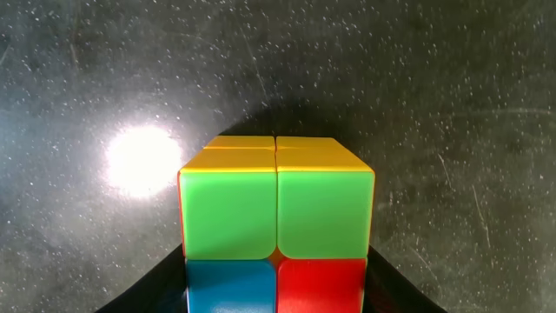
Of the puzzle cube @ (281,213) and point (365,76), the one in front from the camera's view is the puzzle cube @ (281,213).
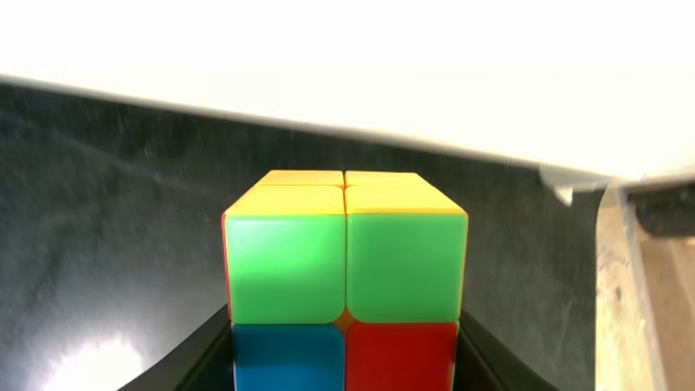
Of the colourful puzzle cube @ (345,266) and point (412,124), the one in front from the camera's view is the colourful puzzle cube @ (345,266).
